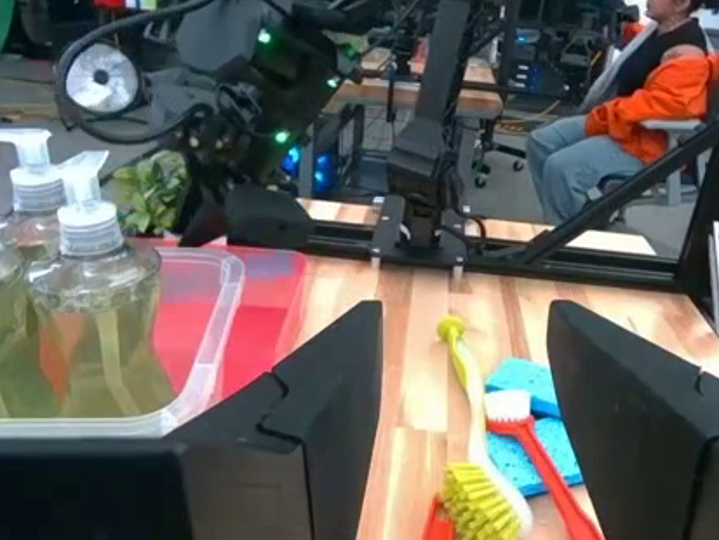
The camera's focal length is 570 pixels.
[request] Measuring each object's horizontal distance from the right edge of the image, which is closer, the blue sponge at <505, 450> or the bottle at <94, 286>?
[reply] the blue sponge
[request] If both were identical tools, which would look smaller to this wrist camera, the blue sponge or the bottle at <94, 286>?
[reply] the blue sponge
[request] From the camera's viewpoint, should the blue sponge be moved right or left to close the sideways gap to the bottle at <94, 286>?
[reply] left
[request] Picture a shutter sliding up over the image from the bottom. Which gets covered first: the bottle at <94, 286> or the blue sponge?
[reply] the blue sponge
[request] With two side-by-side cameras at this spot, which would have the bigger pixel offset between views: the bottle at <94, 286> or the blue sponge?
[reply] the bottle
